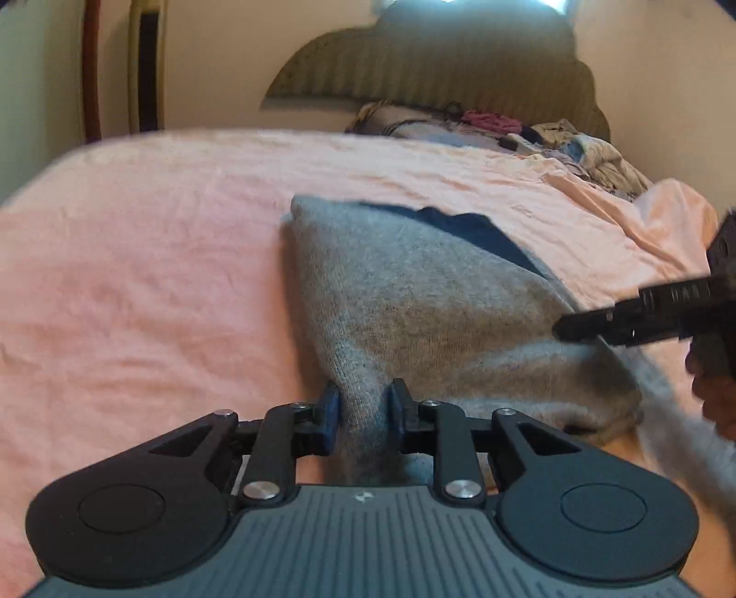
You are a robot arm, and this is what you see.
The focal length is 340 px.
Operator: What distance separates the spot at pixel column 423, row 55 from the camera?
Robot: 1099 mm
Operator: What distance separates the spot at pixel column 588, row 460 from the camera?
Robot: 60 mm
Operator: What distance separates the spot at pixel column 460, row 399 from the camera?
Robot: 156 mm
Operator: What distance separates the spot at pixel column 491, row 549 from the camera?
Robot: 43 mm
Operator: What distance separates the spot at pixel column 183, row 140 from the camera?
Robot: 475 mm
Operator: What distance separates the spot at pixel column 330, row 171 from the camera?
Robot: 421 mm
